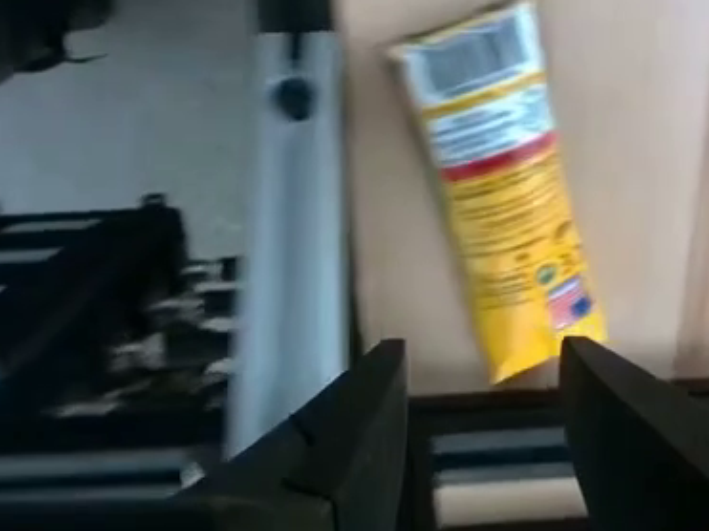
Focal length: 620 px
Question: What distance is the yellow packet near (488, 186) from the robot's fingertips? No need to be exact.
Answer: about 0.06 metres

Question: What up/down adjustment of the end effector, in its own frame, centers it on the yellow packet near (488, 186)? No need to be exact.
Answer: up 0.02 metres

